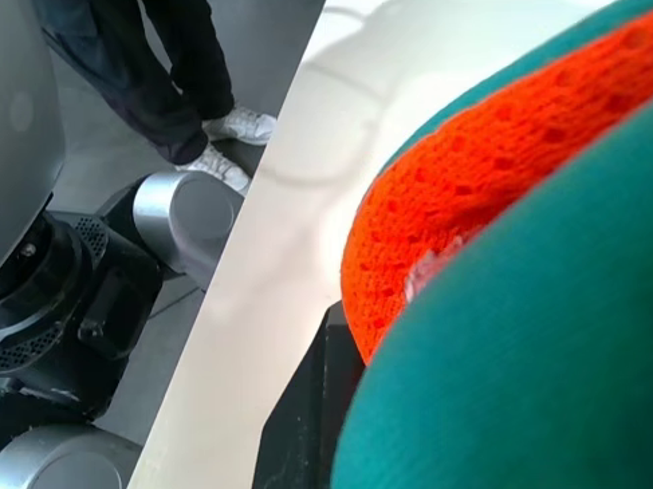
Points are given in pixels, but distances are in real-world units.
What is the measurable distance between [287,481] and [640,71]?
61mm

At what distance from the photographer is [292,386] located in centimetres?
6.8

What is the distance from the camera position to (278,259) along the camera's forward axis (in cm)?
27.6

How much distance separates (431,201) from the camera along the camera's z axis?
2.50 inches

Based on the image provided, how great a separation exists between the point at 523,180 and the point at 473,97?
0.011 metres

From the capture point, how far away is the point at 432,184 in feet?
0.206

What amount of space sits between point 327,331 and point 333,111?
264 mm

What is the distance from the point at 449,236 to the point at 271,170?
0.816 ft

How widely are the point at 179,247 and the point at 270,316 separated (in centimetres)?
6.5

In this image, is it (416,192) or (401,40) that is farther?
(401,40)

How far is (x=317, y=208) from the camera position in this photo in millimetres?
284

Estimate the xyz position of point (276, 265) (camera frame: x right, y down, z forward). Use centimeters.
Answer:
(-2.5, 1.1, 27.4)

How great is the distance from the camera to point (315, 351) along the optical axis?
0.069 meters

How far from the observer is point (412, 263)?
67 mm

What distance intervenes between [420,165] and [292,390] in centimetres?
3.2

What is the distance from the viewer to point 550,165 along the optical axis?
0.198 ft

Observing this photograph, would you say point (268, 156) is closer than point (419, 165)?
No

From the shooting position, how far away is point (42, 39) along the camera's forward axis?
18.2cm

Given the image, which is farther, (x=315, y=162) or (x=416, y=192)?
(x=315, y=162)

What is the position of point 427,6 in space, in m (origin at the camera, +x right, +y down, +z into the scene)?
(0.068, -0.160, 0.354)

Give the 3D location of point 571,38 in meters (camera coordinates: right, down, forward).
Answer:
(0.029, -0.024, 0.060)
